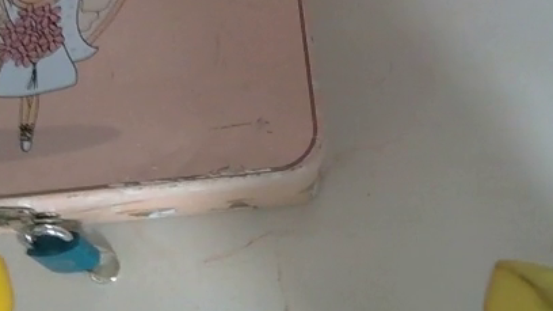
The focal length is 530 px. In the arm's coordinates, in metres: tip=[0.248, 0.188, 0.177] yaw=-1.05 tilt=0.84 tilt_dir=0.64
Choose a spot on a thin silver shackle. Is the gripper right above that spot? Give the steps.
Thin silver shackle: at (68, 234)
Spot straight below the gripper: (297, 294)
Error right in the image ≈ -0.095 m
Error up in the image ≈ 0.023 m
Image right, in the arm's axes = (cos(yaw), sin(yaw)) = (cos(-1.05), sin(-1.05)) = (0.498, -0.867)
Image up, in the arm's axes = (-sin(yaw), cos(yaw)) = (0.867, 0.498)
Move = error right · image right + error up · image up = -0.095 · (0.498, -0.867) + 0.023 · (0.867, 0.498) = (-0.027, 0.094) m
Goal = tip + move = (0.248, 0.188) + (-0.027, 0.094) = (0.221, 0.282) m
Distance to move = √((-0.027)² + 0.094²) = 0.098 m
Lined up (within 0.02 m)? 0.098 ≥ 0.02, so no
